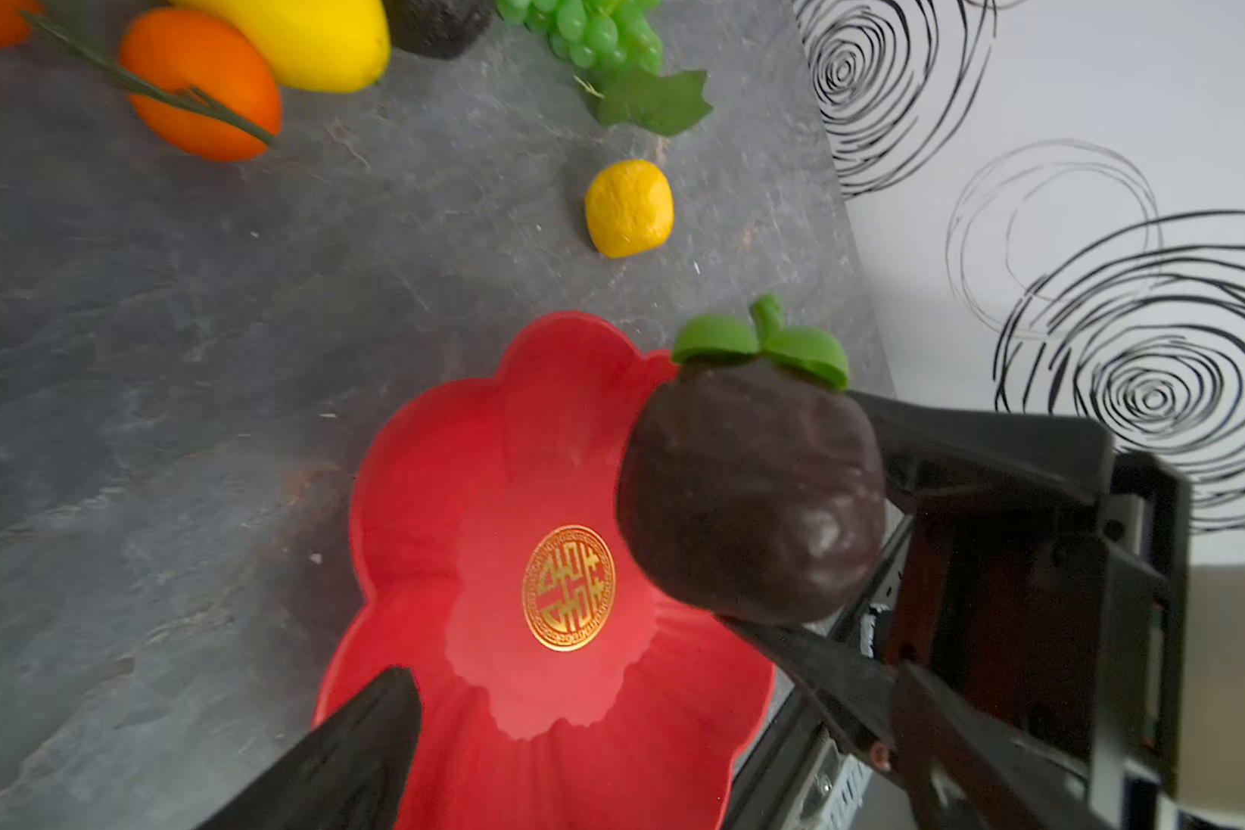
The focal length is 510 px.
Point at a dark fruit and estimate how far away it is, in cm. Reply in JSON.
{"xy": [750, 496], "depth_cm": 9.1}
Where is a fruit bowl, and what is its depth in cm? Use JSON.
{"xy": [502, 442], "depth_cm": 24.3}
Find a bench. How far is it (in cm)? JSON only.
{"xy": [133, 409], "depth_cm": 17.1}
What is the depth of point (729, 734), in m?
0.261
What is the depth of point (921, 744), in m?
0.084
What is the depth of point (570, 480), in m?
0.285
